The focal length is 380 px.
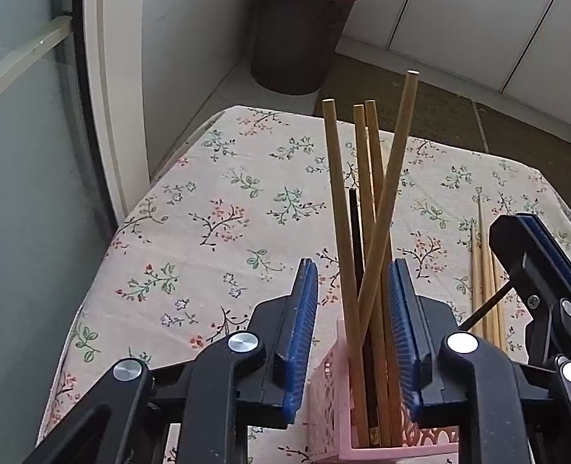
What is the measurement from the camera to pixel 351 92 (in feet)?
3.218

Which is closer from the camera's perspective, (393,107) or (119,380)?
(119,380)

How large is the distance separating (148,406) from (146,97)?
582 mm

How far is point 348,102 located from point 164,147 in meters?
0.502

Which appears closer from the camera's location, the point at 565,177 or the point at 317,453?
the point at 317,453

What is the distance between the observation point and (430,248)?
14.46 inches

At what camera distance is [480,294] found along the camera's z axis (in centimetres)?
34.2

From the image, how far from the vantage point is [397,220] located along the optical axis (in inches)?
15.03

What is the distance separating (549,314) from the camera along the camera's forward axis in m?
0.103

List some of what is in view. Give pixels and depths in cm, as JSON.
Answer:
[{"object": "pink basket", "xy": [337, 439], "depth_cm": 16.5}]

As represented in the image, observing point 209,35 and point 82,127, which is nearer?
point 82,127

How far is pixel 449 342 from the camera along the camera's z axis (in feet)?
0.256

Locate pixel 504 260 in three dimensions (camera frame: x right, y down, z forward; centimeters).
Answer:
(8.6, 1.4, 13.4)

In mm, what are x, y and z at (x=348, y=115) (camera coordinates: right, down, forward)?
(153, -292, 915)

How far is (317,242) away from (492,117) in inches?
40.28

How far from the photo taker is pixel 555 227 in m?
0.415

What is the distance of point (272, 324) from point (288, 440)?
0.194 metres

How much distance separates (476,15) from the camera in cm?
85.3
